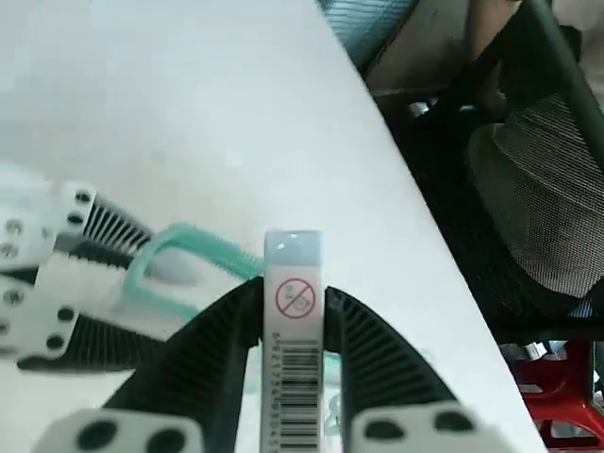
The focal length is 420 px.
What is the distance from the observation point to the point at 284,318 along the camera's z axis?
0.125 meters

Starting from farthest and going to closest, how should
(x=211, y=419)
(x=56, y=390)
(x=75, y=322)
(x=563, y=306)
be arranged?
(x=563, y=306), (x=56, y=390), (x=75, y=322), (x=211, y=419)

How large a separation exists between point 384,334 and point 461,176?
0.650 m

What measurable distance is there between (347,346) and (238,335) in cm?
2.8

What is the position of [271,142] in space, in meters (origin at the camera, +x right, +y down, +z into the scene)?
(-0.043, -0.087, 0.438)

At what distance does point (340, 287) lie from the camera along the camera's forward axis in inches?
16.64

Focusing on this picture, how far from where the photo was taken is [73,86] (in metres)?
0.349

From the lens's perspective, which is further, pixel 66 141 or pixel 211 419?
pixel 66 141

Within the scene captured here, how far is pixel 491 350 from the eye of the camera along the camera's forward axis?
0.512 metres

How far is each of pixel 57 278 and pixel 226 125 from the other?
20.3cm

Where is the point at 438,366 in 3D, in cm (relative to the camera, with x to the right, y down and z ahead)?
(13.5, 15.0, 45.7)

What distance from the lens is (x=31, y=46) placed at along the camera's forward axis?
1.123 ft

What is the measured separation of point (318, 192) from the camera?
1.472 feet

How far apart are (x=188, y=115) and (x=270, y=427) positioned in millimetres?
332

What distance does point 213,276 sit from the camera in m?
0.356

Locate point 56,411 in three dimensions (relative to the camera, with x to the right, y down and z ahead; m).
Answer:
(-0.163, 0.118, 0.271)

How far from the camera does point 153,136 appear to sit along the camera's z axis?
1.217 feet

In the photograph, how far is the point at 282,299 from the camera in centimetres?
12.4

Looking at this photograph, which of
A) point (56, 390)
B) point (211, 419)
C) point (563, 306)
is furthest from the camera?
point (563, 306)

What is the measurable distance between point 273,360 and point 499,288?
25.39 inches

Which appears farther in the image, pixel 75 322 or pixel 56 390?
pixel 56 390

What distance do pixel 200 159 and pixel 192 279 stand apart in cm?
11.2

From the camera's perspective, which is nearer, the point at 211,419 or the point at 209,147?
the point at 211,419
